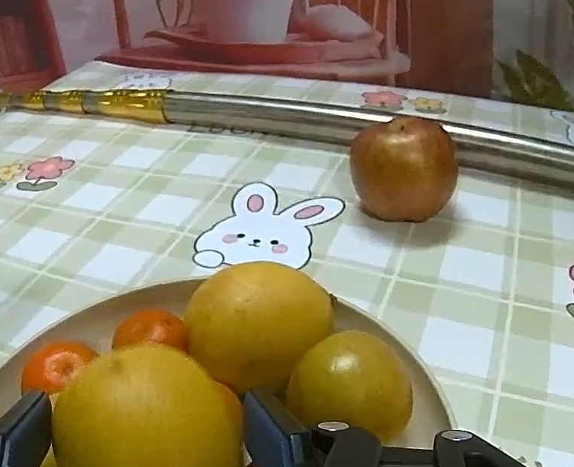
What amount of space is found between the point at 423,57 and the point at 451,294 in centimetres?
49.9

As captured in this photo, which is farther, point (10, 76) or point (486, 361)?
point (10, 76)

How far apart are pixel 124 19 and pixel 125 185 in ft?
1.596

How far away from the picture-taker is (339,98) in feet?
1.686

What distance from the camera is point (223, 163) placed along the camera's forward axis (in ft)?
1.379

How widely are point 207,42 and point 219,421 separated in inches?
28.63

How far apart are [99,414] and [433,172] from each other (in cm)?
24.6

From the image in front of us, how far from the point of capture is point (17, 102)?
0.559m

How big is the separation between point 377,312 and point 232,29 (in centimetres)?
57.6

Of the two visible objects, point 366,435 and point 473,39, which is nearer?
point 366,435

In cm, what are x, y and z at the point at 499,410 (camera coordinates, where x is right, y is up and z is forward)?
(9.7, -7.4, 22.9)

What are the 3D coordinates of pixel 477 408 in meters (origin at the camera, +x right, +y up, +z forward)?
(0.086, -0.073, 0.231)

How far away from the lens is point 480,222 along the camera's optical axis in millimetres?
341

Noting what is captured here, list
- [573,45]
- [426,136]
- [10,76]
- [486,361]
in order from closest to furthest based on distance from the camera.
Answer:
[486,361] → [426,136] → [573,45] → [10,76]

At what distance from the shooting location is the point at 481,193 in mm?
367

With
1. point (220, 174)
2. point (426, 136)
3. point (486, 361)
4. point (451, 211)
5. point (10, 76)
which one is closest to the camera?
point (486, 361)

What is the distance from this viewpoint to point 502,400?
23.3 cm

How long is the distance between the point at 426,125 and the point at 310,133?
0.127 m

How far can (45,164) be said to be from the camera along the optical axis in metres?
0.445

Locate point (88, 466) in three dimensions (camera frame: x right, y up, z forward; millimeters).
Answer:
(-41, -50, 109)

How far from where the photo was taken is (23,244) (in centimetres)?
35.0

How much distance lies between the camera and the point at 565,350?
0.252 m

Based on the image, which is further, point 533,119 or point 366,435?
point 533,119
